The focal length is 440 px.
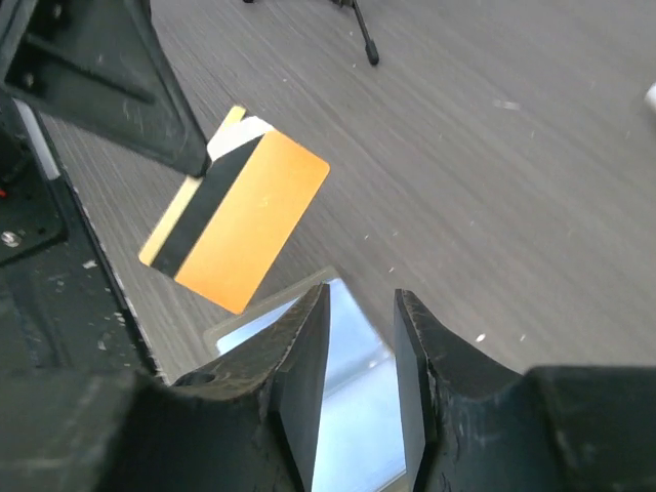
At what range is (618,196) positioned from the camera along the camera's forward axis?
0.349m

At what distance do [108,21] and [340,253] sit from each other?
20.6 cm

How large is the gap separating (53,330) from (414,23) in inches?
17.88

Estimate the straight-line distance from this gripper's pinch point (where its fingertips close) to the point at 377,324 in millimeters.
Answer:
167

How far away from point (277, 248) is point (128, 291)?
17.4 cm

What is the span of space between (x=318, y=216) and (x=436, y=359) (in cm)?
28.2

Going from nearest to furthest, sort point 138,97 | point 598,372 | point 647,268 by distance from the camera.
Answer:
point 598,372, point 138,97, point 647,268

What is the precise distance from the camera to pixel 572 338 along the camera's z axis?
29.2cm

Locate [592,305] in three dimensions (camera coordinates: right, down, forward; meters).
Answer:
(0.191, 0.043, 0.302)

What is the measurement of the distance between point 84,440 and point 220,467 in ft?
0.092

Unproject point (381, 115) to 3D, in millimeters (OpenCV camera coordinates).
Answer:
(52, -124, 417)

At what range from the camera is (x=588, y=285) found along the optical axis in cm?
31.1

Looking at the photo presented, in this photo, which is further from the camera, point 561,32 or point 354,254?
point 561,32

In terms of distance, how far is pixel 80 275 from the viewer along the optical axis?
0.348 meters

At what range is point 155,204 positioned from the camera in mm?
379

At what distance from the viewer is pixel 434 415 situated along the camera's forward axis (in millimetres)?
65

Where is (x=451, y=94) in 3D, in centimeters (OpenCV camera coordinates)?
(12.1, -14.8, 42.6)

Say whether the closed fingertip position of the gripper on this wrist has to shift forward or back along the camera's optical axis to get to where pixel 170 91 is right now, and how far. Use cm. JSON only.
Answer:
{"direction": "forward", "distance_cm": 5.0}

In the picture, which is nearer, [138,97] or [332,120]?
[138,97]

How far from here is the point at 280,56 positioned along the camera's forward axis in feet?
1.545

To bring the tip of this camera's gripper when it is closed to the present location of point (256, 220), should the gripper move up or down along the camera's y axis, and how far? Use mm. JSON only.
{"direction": "up", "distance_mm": 29}

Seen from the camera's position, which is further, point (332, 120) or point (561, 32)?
point (561, 32)

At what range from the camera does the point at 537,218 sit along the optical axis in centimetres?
34.4

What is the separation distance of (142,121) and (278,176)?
0.062m

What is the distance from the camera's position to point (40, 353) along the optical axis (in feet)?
1.043

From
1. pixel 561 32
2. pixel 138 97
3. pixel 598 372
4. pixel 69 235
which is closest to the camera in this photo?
pixel 598 372

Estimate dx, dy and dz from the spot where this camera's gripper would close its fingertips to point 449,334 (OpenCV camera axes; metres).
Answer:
(0.017, 0.003, -0.051)
